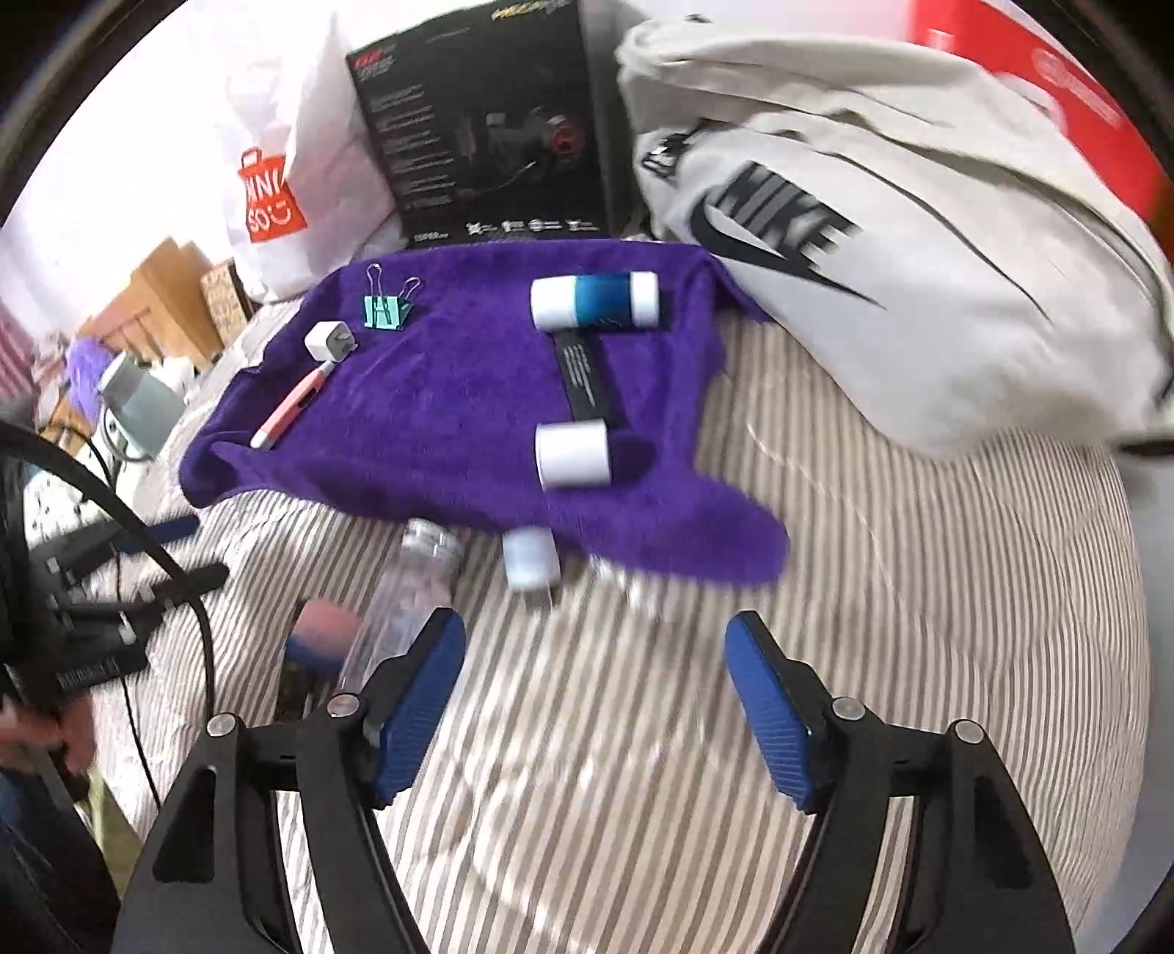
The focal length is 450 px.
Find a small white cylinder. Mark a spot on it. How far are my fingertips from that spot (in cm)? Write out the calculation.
Where the fingertips would meet: at (600, 624), depth ≈ 12.9 cm
Small white cylinder: at (573, 456), depth ≈ 20.0 cm
Ahead = object depth - fingertip depth = 20.0 - 12.9 = 7.1 cm
Right of the fingertips ≈ -1.1 cm
Down from the fingertips ≈ -5.6 cm
Total distance = √(ahead² + right² + down²) = √(7.1² + (-1.1)² + (-5.6)²) = 9.1 cm
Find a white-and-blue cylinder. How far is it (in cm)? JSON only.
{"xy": [593, 301], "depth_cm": 25.1}
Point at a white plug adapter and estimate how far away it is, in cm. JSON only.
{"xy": [331, 342], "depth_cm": 28.9}
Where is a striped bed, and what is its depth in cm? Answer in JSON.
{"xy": [918, 624], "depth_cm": 16.7}
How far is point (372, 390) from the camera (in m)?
0.28
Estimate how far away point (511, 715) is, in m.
0.17
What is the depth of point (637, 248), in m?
0.27
